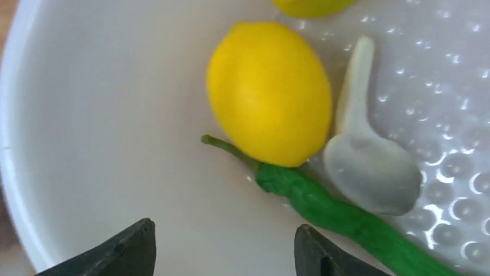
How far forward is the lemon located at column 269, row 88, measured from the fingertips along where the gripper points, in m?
About 0.059 metres along the axis.

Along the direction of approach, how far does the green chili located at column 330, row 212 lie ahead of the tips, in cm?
Something like 3.6 centimetres.

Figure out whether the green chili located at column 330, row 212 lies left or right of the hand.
From what I can see, right.

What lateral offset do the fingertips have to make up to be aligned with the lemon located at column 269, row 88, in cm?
Just about 2.0 centimetres right.

